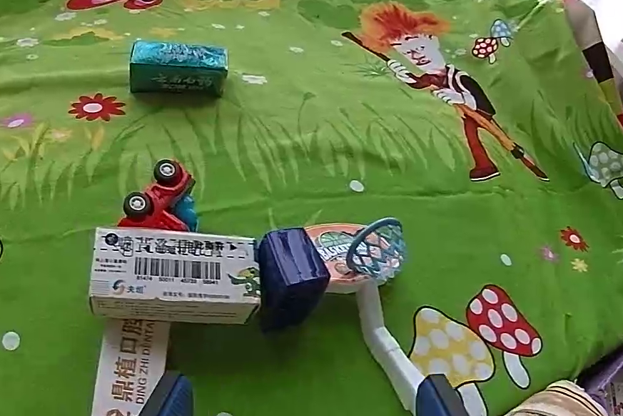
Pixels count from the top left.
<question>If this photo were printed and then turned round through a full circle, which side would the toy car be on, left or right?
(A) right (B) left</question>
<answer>B</answer>
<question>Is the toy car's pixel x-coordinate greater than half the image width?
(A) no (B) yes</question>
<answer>A</answer>
